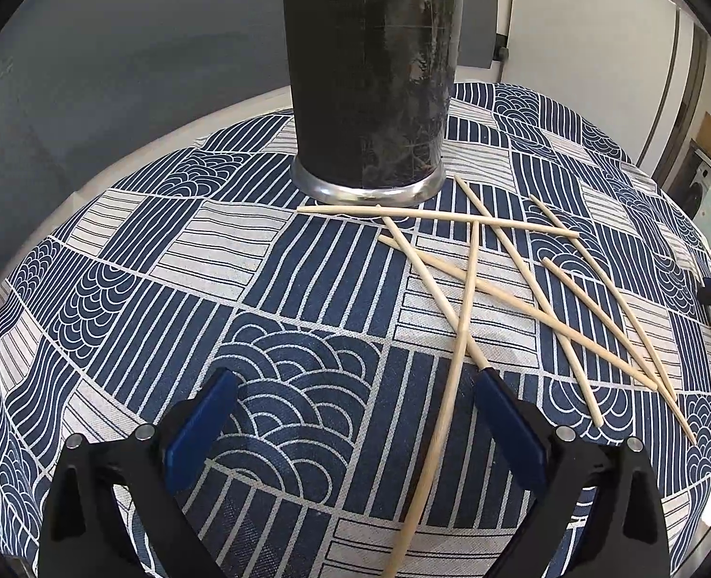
(1) which is nearer, the point at (235, 158) or the point at (254, 270)
Solution: point at (254, 270)
(2) The point at (292, 220): more than 7 centimeters from the lens or not? (Y/N)
Solution: Y
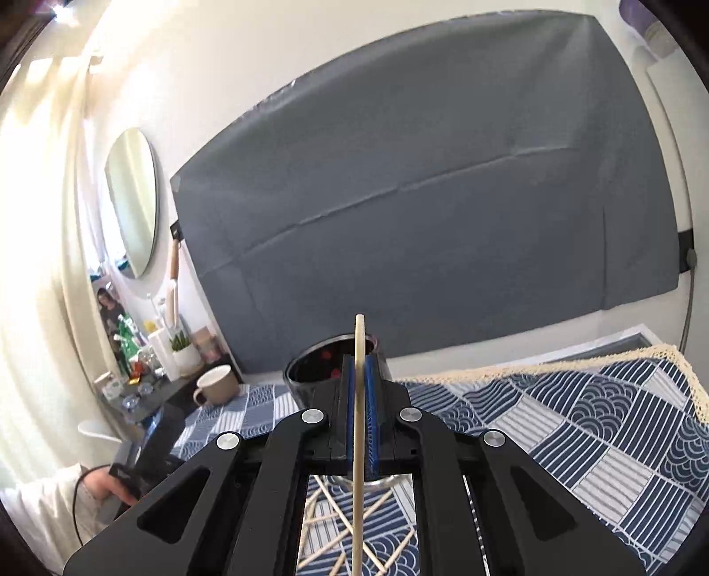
(3) which is nearer, the point at (243, 401) or the point at (322, 137)
Solution: point at (322, 137)
(4) The point at (380, 191): more than 20 centimeters from the lens or not? (Y/N)
Solution: Y
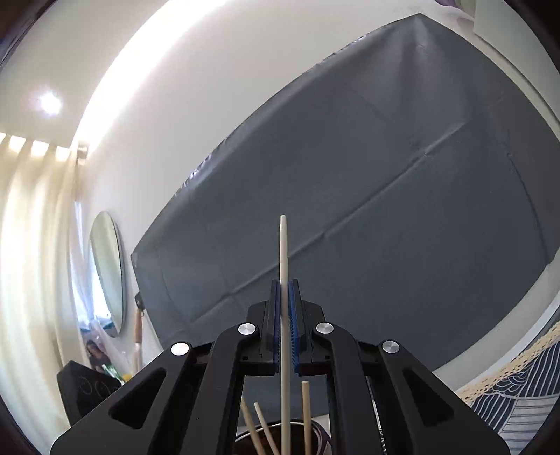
(5) which is nearer, the point at (108, 268) or the point at (171, 312)
Solution: point at (171, 312)
(6) The point at (351, 107): more than 24 centimeters from the lens or not? (Y/N)
Solution: Y
